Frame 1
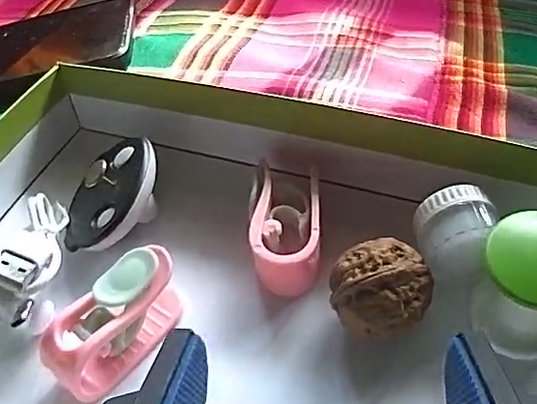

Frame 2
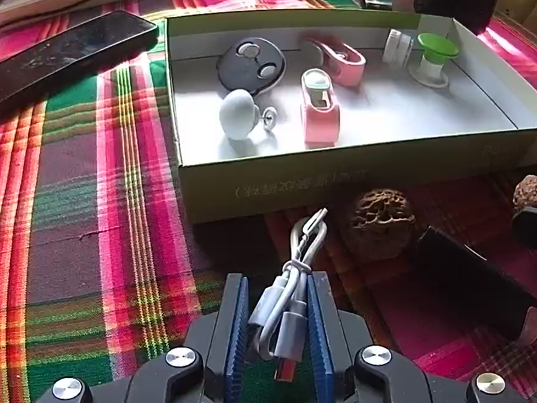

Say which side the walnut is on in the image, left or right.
right
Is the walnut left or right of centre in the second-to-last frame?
right
